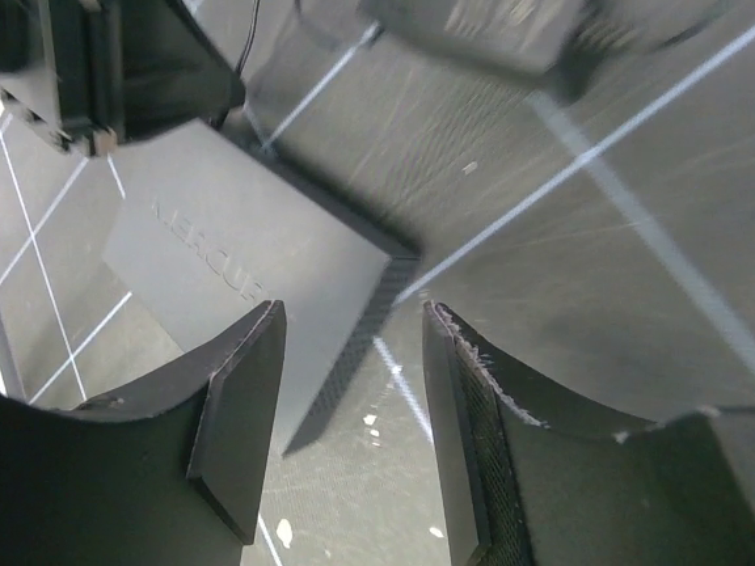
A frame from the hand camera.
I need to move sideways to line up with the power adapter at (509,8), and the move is 2 in right.
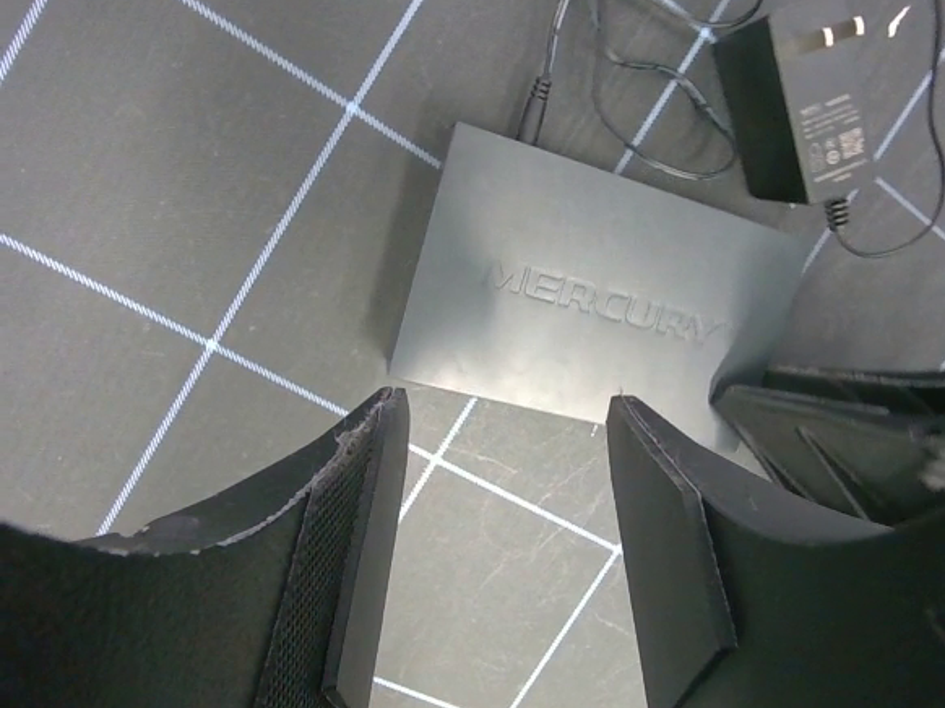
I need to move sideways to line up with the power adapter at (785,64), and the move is 4 in right.
